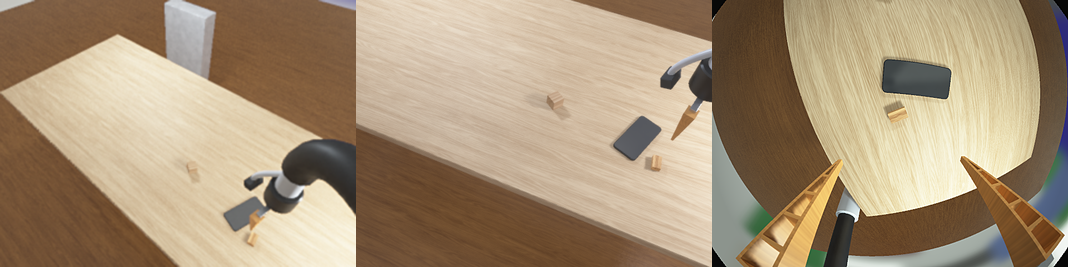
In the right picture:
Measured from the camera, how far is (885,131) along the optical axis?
306 mm

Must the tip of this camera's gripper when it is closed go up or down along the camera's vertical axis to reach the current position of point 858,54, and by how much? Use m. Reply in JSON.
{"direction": "up", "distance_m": 0.192}

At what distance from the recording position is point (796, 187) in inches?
62.72

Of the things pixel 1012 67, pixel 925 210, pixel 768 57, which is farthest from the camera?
pixel 925 210

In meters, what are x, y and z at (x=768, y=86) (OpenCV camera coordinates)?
(-1.449, -0.563, 1.025)

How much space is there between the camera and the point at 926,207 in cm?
171.5

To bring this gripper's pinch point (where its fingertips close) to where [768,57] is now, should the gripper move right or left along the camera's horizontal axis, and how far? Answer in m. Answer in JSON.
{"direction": "left", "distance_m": 1.446}

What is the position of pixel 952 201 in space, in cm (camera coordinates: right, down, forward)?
(97.6, 106.3, 169.9)

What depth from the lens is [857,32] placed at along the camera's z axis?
0.718ft

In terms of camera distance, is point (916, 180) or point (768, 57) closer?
point (916, 180)

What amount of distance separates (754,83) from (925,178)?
2160 mm

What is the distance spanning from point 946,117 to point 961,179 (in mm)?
228

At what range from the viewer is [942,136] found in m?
0.311

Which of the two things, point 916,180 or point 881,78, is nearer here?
point 881,78

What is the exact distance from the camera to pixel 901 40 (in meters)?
0.229

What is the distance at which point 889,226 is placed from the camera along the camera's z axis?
75.60 inches

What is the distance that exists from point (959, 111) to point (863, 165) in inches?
11.20

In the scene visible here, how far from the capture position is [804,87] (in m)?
0.261

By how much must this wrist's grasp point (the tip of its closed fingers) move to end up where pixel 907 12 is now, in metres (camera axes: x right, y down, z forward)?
(0.028, -0.293, 0.090)

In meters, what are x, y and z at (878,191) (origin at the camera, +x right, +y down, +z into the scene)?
(-0.035, 0.180, 0.380)

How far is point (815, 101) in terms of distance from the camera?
0.903 ft

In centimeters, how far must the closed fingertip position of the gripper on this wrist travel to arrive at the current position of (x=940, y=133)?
23.0

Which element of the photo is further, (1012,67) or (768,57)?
(768,57)

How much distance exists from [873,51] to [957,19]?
0.731 ft

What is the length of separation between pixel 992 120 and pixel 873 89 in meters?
0.333

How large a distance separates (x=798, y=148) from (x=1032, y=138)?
2.017 meters

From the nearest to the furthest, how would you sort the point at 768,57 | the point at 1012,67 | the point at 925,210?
the point at 1012,67
the point at 768,57
the point at 925,210
